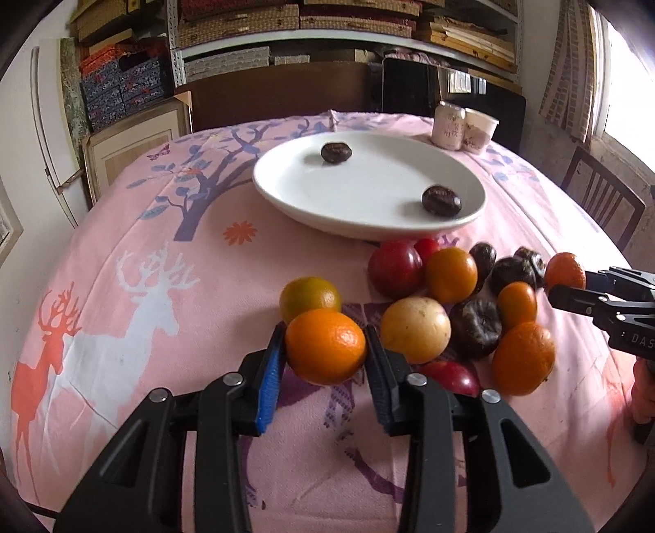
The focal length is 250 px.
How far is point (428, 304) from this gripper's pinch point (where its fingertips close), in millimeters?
62

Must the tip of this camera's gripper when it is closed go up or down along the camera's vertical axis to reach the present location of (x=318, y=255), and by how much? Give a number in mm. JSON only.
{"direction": "up", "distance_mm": 47}

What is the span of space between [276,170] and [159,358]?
230 mm

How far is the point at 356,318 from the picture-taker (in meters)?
0.165

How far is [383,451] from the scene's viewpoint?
0.347ft

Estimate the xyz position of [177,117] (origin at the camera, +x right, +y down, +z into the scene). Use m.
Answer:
(-0.633, -0.664, 0.809)

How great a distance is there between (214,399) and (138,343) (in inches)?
5.04

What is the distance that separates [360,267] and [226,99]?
1.095 meters

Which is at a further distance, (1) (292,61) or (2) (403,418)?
(1) (292,61)

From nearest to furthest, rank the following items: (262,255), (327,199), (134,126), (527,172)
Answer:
1. (262,255)
2. (327,199)
3. (527,172)
4. (134,126)

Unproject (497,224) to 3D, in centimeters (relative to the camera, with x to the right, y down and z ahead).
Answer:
(20.3, -5.3, 24.1)

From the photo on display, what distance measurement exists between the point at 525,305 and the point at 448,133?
39.3 centimetres

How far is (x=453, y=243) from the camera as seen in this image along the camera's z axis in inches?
8.50

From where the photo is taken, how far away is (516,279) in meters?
0.155

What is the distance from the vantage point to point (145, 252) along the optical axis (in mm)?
206

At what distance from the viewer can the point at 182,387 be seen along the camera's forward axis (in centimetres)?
12.6

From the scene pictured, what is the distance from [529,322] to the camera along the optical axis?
115 mm

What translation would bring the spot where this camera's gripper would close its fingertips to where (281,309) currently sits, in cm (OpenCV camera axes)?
(-2.5, -1.1, 1.7)

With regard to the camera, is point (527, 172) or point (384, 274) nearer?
point (384, 274)

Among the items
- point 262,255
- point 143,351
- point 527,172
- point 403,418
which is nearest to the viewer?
point 403,418

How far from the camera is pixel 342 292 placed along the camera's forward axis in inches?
7.04

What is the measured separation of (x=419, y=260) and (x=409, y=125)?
49.2 cm

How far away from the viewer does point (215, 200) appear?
0.871 feet

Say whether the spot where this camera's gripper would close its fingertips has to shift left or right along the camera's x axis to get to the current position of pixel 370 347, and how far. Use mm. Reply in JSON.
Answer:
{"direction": "right", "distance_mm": 20}

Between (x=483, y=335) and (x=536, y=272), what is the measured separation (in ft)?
0.346

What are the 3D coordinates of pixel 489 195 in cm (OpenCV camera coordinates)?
(23.5, -10.6, 28.9)
